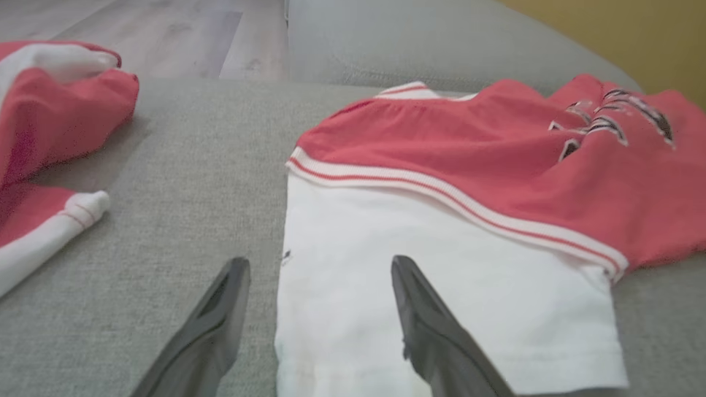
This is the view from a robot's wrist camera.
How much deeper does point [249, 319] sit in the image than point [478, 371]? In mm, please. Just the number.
54
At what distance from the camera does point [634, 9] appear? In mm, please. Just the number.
731
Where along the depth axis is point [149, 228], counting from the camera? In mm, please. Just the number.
146
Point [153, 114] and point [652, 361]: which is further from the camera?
point [153, 114]
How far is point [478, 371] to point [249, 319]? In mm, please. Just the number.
82
